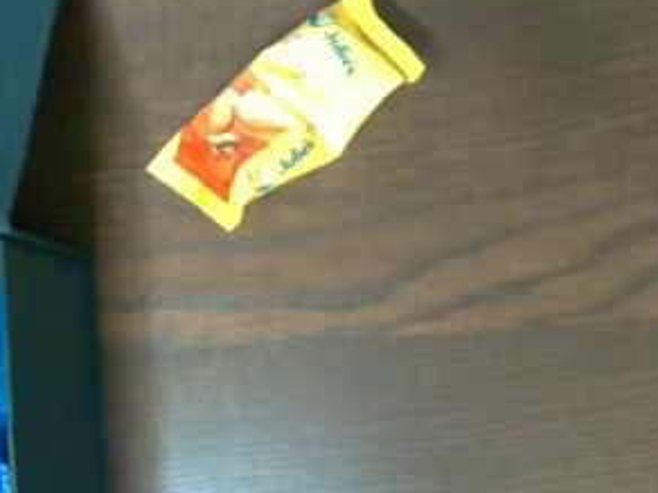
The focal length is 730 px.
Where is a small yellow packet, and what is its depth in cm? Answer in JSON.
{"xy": [273, 129], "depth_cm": 32.0}
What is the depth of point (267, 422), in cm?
34.2
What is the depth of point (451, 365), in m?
0.344
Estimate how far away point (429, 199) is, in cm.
34.5
